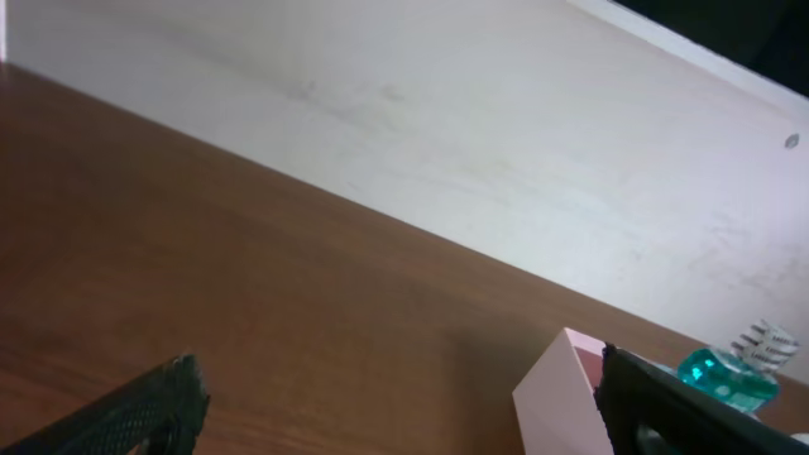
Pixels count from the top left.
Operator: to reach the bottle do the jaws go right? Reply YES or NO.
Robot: YES
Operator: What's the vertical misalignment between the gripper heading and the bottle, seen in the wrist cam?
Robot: Down by 181 millimetres
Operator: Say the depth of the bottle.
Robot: 333 millimetres
